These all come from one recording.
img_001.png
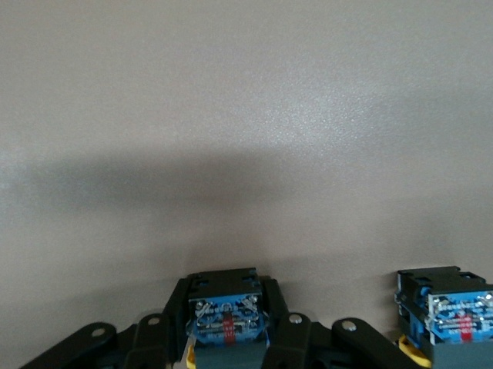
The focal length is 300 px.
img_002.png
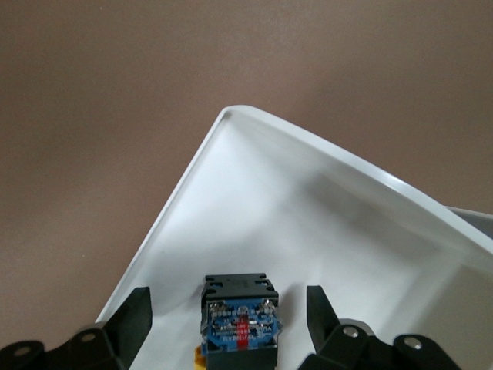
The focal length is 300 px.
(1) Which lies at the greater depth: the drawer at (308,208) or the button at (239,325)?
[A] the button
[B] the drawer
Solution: [B]
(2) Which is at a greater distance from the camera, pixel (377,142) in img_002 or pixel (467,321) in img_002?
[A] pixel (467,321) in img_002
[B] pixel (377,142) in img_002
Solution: [B]
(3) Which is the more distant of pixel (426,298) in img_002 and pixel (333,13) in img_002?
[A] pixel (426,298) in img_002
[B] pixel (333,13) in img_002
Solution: [B]
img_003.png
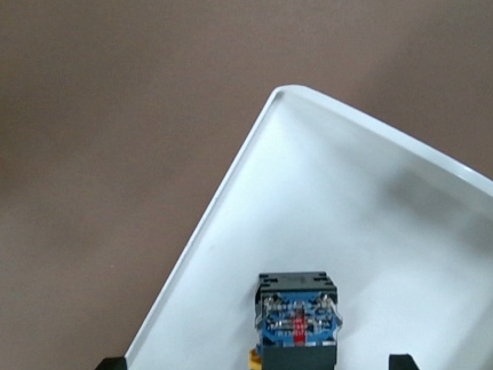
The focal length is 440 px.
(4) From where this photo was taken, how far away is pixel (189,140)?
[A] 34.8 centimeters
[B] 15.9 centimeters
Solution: [A]
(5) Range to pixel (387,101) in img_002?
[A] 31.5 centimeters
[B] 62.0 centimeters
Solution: [A]
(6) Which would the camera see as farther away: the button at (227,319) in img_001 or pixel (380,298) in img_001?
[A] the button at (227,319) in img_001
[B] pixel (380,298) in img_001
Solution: [B]
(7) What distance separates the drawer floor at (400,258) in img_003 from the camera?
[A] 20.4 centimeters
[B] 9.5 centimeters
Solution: [A]
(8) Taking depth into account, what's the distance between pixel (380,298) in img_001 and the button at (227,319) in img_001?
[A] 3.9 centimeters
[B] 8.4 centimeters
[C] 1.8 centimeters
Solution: [B]
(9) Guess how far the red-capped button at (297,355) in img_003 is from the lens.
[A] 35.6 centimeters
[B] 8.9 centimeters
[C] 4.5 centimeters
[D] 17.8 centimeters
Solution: [D]
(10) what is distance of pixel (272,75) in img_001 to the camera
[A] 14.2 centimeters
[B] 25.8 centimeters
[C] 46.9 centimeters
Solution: [A]
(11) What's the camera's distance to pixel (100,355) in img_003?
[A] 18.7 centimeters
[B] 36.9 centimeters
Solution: [B]
